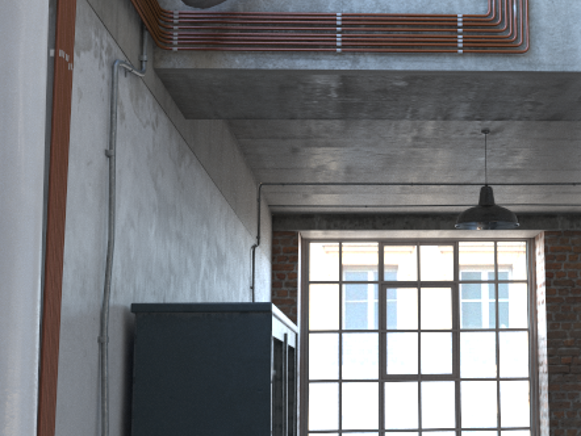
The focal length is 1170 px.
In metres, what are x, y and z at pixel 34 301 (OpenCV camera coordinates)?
(-0.52, 0.17, 2.48)

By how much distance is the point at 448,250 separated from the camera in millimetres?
14477

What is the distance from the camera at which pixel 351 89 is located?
19.3 ft

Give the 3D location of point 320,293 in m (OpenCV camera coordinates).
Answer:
(0.37, 0.93, 14.49)

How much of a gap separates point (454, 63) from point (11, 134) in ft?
10.9

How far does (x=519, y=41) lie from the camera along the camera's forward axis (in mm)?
5446

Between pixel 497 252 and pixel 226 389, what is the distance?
10.0m

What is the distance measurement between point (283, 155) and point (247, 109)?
381cm

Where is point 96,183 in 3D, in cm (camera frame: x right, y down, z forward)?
(-70, -13, 436)

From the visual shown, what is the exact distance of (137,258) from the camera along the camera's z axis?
17.0ft

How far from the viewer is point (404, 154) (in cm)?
1003

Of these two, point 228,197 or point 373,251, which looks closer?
point 228,197

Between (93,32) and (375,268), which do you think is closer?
(93,32)

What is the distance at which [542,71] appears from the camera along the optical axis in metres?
5.45

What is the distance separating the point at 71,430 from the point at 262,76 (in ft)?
7.31

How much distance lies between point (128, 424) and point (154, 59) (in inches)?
66.5

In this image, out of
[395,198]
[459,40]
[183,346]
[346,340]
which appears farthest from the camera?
[346,340]

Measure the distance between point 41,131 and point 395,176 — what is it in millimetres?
8765

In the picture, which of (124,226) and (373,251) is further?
(373,251)

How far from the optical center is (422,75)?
557cm

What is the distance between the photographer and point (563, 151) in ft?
32.2

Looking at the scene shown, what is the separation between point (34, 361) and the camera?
2.47 meters

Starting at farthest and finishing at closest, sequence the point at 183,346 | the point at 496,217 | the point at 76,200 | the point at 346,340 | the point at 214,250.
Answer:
1. the point at 346,340
2. the point at 496,217
3. the point at 214,250
4. the point at 183,346
5. the point at 76,200
